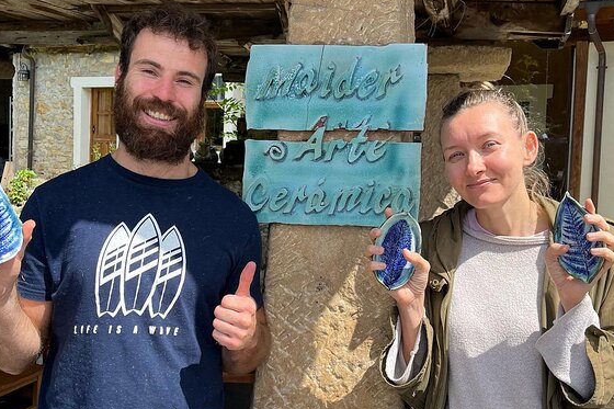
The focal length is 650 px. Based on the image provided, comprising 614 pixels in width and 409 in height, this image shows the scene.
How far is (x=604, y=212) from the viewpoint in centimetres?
874

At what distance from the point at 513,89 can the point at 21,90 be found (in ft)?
31.0

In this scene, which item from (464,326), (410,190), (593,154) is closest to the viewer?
(464,326)

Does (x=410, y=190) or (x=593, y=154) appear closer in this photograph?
(x=410, y=190)

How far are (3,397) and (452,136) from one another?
320 centimetres

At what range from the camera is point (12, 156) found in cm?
1341

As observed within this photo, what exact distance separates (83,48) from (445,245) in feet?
39.3

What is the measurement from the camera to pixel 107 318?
158 centimetres

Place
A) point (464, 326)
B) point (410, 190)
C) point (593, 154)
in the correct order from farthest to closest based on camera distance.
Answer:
point (593, 154), point (410, 190), point (464, 326)

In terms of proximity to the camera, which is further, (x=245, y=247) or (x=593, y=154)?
(x=593, y=154)

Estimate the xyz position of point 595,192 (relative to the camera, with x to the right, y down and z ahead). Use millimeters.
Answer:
(3815, -159, 8582)

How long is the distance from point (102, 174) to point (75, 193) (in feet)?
0.28

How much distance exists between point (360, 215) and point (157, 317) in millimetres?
703

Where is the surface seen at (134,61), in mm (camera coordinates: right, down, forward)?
(-464, -383, 1746)

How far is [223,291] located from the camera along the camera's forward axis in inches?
67.0

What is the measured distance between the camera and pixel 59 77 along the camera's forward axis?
12923mm

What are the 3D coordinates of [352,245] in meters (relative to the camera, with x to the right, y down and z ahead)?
(0.14, 0.13, 2.02)

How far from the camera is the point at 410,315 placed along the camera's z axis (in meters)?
1.62

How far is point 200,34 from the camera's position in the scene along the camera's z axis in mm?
1786

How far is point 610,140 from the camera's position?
343 inches

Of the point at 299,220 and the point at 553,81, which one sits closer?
the point at 299,220

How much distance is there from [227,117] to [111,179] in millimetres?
8740

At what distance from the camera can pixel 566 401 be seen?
5.02 feet
